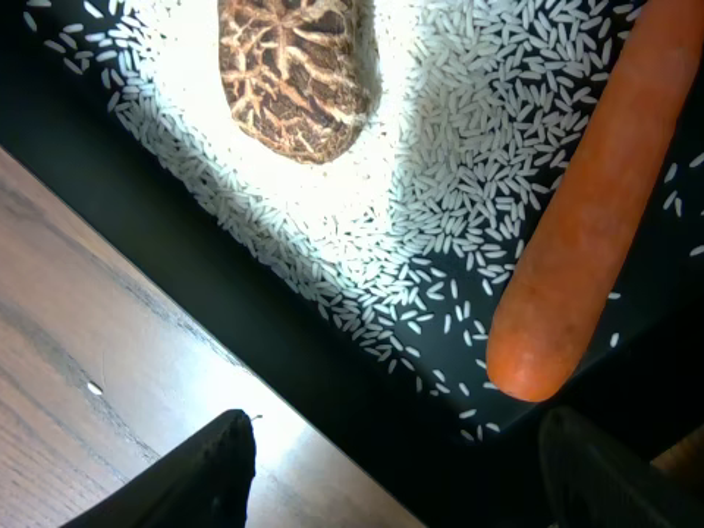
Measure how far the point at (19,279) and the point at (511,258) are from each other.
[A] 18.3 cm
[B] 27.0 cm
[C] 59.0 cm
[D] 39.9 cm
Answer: A
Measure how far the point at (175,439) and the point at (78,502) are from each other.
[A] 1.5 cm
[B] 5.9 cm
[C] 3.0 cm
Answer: B
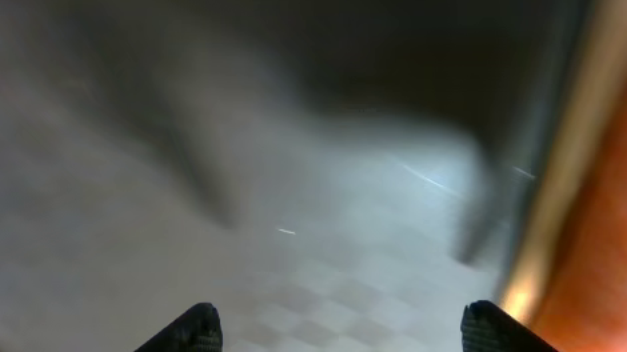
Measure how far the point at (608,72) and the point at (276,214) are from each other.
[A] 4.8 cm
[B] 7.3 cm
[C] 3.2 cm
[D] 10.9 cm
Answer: B
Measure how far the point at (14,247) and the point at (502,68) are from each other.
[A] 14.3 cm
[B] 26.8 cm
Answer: A
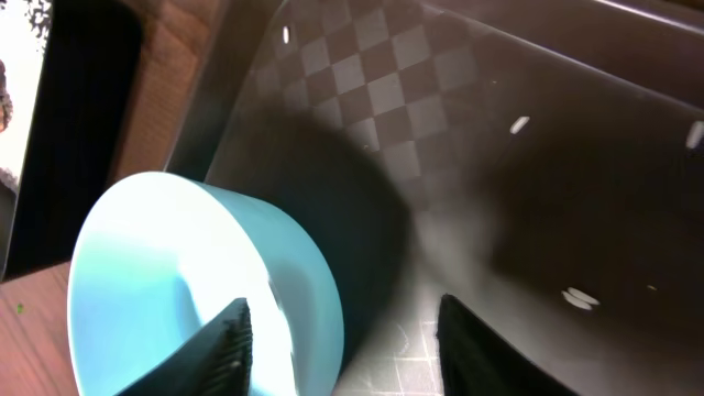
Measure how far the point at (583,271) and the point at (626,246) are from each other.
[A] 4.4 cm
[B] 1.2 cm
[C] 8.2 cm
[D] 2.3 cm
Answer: B
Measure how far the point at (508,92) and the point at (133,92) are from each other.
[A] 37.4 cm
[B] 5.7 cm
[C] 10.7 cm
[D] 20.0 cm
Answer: D
